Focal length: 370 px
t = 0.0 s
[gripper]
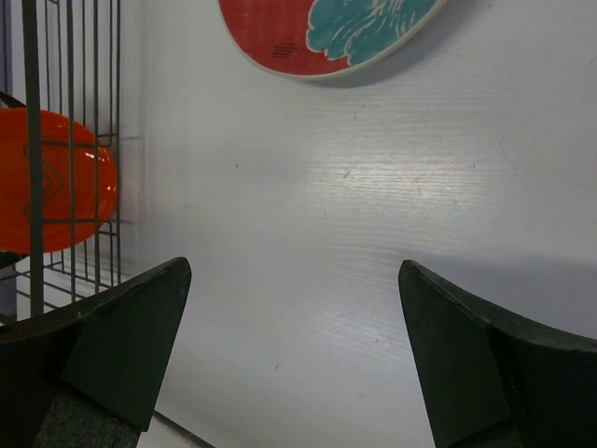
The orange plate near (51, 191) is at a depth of 39 centimetres.
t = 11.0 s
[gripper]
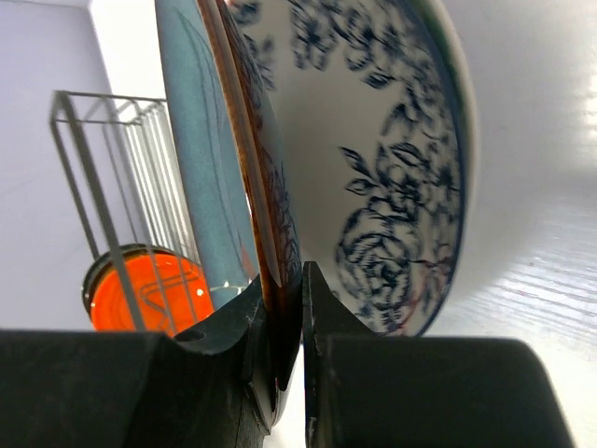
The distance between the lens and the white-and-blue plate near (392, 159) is 17 centimetres.
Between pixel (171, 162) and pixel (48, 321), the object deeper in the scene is pixel (48, 321).
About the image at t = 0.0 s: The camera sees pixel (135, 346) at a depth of 11 centimetres.
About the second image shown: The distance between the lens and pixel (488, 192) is 16 centimetres.
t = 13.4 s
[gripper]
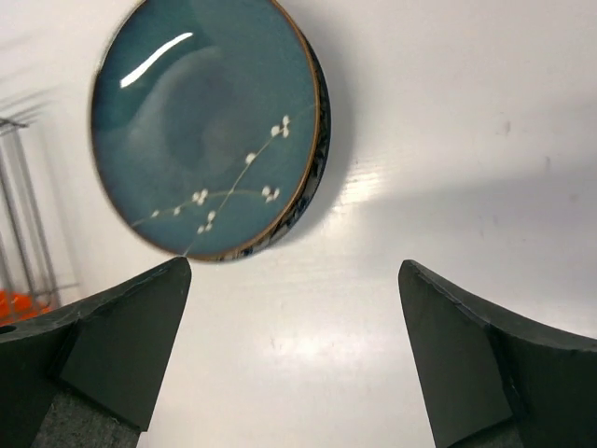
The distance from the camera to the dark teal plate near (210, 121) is 29 centimetres.
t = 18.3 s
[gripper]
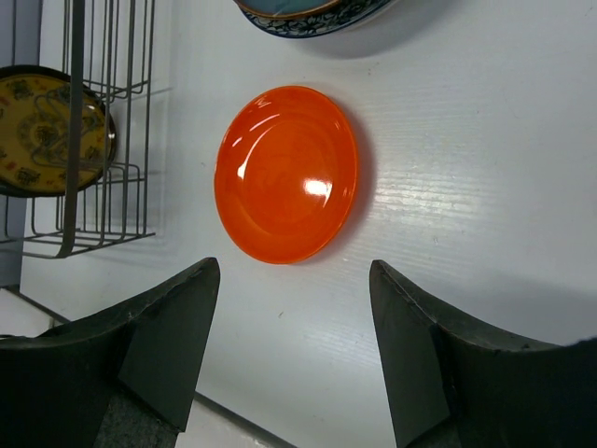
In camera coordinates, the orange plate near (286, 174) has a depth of 32 centimetres.
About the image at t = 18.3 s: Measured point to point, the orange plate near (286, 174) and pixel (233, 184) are 6 centimetres apart.
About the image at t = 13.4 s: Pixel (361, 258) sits 30 centimetres from the camera.
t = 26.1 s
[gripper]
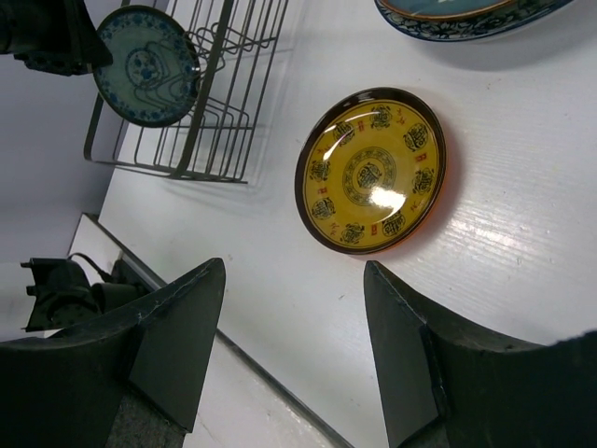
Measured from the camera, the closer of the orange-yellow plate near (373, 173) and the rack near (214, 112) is the orange-yellow plate.
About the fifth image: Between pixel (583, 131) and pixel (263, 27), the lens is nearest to pixel (583, 131).
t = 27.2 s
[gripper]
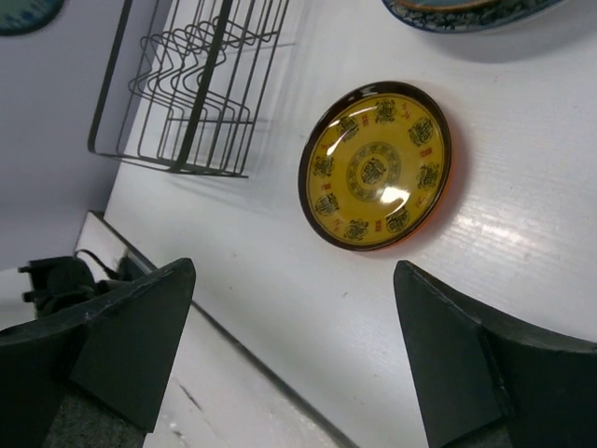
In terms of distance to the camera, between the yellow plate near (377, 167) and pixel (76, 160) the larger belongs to pixel (76, 160).
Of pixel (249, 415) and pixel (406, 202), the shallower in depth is pixel (406, 202).
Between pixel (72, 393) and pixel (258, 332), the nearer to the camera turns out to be pixel (72, 393).
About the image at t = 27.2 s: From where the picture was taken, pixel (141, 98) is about 69 centimetres away.
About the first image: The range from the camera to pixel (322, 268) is 29 centimetres.
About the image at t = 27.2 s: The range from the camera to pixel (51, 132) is 64 centimetres.
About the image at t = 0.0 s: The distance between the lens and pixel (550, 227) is 20 centimetres.
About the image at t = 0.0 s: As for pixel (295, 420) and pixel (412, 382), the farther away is pixel (295, 420).
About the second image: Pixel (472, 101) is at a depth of 15 centimetres.
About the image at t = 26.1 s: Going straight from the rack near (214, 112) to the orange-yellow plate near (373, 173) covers 29 centimetres.
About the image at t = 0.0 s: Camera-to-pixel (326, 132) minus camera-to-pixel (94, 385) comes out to 19 centimetres.
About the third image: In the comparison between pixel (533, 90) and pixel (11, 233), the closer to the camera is pixel (533, 90).
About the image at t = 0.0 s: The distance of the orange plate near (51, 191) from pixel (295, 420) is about 34 centimetres.
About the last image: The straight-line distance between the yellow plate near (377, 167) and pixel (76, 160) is 62 centimetres.
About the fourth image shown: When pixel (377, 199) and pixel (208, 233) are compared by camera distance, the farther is pixel (208, 233).
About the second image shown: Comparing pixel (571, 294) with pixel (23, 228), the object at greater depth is pixel (23, 228).
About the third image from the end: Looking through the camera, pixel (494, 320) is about 23 centimetres away.
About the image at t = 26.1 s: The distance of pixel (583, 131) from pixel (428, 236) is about 13 centimetres.
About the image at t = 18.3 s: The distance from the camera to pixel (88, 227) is 51 centimetres.
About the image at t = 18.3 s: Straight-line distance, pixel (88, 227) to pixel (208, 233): 24 centimetres.
